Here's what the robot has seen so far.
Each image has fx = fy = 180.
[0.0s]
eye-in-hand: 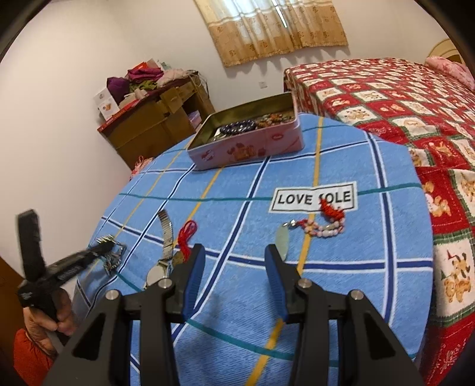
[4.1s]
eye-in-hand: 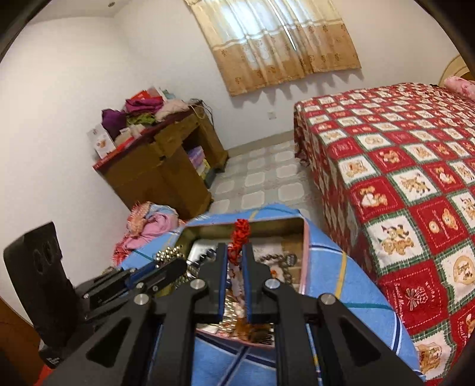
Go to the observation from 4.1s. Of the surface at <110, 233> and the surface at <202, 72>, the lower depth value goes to the surface at <110, 233>.
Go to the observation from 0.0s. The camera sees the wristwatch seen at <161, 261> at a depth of 20.0cm.
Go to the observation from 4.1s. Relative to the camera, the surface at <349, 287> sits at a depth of 15.1cm.
